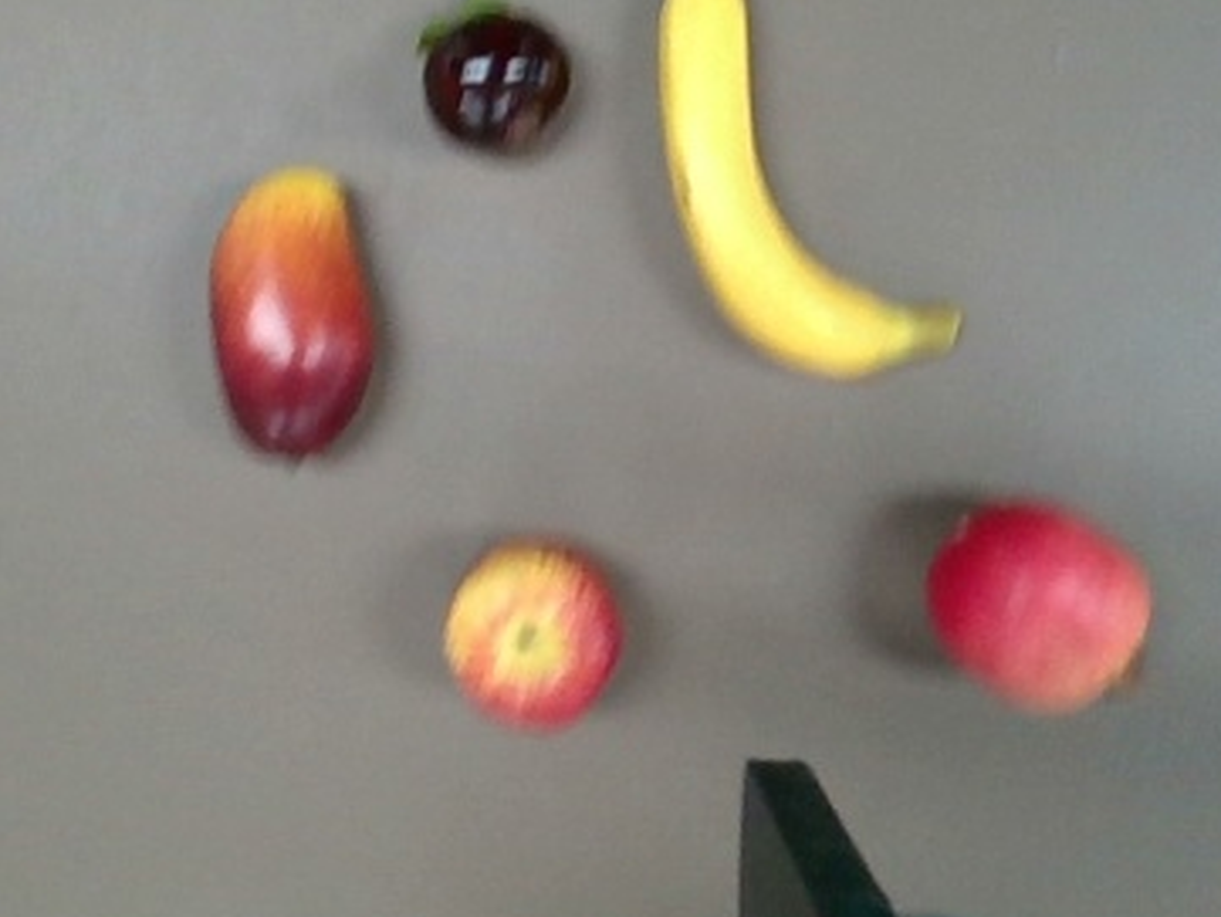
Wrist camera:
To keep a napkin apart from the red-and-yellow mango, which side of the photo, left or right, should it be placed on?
right
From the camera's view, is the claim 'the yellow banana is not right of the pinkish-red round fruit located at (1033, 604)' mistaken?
no
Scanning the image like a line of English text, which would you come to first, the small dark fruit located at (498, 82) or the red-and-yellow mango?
the red-and-yellow mango
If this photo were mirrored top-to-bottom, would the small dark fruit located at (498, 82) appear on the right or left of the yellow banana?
left
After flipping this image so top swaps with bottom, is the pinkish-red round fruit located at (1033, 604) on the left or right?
right
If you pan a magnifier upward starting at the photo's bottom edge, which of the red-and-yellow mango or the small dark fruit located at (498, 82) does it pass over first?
the red-and-yellow mango
